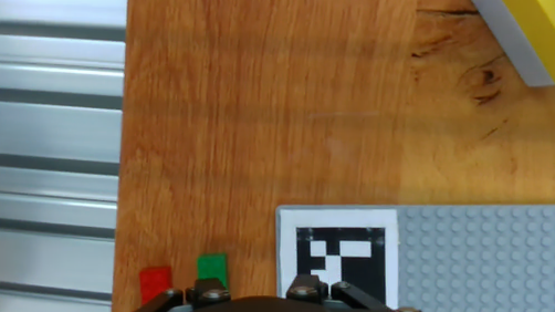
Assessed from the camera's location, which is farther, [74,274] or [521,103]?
[74,274]

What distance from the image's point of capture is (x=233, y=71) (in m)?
0.287

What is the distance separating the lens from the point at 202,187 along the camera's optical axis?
29.2cm

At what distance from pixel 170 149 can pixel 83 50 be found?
78mm

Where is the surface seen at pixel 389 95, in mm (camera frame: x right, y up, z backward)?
(63, 34, -281)

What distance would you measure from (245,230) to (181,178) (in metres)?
0.049

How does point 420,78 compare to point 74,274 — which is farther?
point 74,274

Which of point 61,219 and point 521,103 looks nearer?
point 521,103

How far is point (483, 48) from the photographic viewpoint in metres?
0.277

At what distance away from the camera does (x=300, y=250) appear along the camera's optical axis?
28.6 cm

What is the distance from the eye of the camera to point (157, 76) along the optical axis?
29.0 cm

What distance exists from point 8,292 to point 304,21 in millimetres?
244

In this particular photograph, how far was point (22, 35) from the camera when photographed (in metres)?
0.295

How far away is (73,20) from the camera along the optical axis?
29.2 centimetres

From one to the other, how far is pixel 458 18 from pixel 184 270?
21.1 centimetres

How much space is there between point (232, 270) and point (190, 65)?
0.401 feet

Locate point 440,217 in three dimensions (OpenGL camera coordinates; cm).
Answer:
(9.1, -3.4, -28.2)

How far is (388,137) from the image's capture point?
0.283 m

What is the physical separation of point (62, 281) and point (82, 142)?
86mm

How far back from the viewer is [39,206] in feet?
0.986

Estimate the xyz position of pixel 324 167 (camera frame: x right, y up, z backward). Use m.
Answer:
(0.027, -0.007, -0.286)
